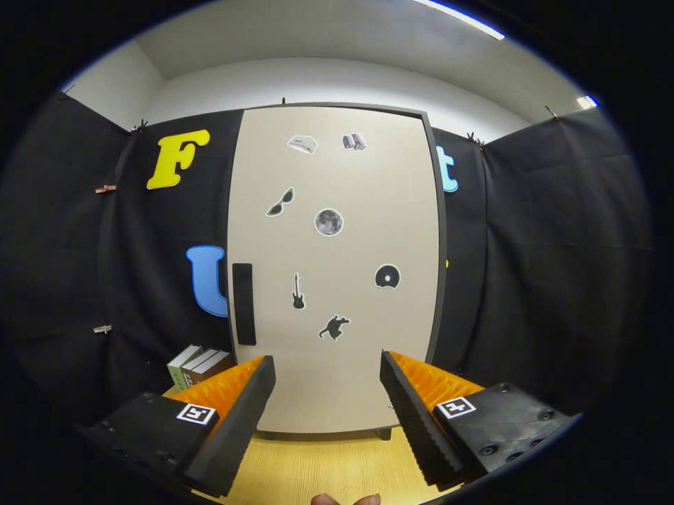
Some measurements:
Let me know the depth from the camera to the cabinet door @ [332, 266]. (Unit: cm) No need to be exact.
36 cm.
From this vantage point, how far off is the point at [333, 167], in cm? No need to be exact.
37 cm.
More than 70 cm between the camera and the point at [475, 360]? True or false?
True.
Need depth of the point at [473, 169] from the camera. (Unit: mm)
1094 mm.
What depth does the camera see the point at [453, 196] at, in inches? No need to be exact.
42 in.
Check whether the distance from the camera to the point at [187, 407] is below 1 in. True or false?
False.
